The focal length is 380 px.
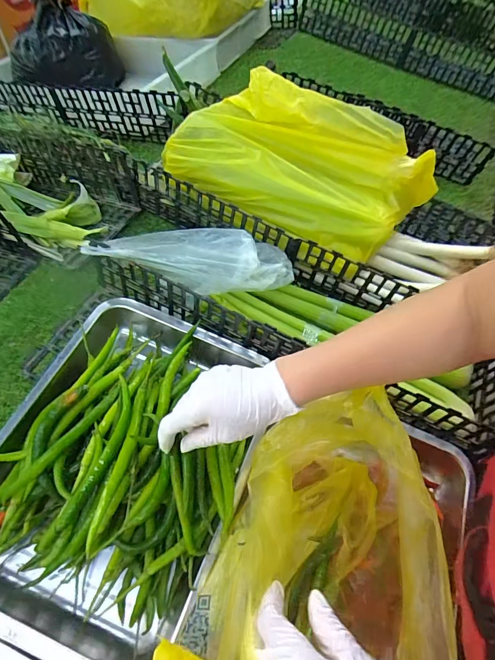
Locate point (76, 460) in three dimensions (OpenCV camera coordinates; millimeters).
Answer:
(-187, 143, 417)

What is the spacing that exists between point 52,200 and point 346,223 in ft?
1.823

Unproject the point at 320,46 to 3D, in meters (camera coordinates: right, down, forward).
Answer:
(0.239, -0.930, 1.252)

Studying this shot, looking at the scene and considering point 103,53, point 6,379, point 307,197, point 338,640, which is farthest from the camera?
point 103,53

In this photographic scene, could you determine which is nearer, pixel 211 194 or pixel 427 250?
pixel 211 194

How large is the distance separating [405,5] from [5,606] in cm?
214.1

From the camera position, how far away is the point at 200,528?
422 millimetres

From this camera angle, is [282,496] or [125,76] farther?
[125,76]

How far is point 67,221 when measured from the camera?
0.680 meters

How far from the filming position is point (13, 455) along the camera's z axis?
0.443 meters

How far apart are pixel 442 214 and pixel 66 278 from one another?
0.708 m

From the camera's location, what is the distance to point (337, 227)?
62.9cm

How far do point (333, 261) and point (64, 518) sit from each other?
0.513 m

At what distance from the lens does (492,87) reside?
49.08 inches

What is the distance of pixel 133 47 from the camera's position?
3.551 ft

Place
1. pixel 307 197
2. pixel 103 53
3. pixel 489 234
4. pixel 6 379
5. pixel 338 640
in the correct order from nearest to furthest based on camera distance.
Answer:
pixel 338 640
pixel 6 379
pixel 307 197
pixel 489 234
pixel 103 53

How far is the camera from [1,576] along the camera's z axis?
424 millimetres

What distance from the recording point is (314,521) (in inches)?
16.85

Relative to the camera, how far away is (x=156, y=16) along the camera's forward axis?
1012 millimetres

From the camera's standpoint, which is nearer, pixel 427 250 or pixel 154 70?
pixel 427 250

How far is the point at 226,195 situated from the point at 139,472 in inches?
17.99

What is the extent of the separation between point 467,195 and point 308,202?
58.1 cm

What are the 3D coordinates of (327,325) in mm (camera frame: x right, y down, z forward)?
(131, -7, 622)
